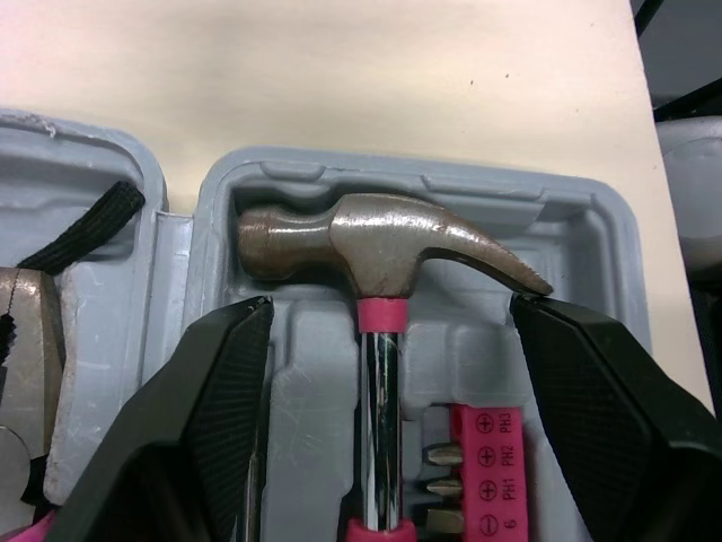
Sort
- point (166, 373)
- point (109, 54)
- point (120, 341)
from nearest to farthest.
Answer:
point (166, 373) < point (120, 341) < point (109, 54)

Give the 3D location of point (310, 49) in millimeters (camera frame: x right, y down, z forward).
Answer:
(-15, -70, 139)

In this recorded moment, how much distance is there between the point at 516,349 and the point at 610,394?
0.047 meters

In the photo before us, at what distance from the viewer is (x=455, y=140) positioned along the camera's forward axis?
0.454 ft

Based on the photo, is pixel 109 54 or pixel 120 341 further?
pixel 109 54

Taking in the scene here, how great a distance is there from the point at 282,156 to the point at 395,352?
0.186 feet

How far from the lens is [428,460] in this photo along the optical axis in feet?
0.353

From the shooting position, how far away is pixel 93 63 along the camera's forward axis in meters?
0.127

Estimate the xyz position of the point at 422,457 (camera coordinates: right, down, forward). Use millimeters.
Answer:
(16, 46, 109)

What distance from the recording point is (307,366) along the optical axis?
0.105 m

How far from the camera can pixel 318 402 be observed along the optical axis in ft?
0.342

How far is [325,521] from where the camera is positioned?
9.9 cm

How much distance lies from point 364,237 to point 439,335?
0.102 feet

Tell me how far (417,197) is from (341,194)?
2.0cm

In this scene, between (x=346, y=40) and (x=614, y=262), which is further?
(x=346, y=40)

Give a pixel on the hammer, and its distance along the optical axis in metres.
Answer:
[372,242], 0.109 metres

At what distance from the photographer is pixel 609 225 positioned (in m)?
0.118

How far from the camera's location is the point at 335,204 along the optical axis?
114mm
